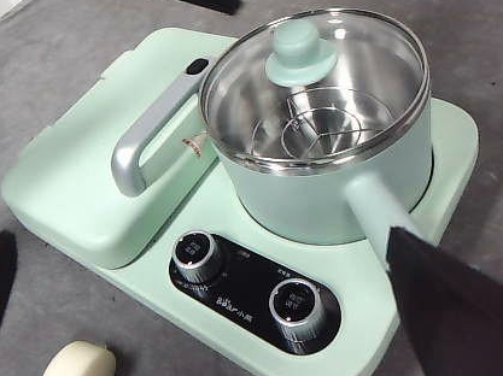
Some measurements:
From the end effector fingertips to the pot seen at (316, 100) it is 0.289 m.
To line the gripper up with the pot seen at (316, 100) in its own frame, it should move 0.084 m to the right and 0.061 m down.
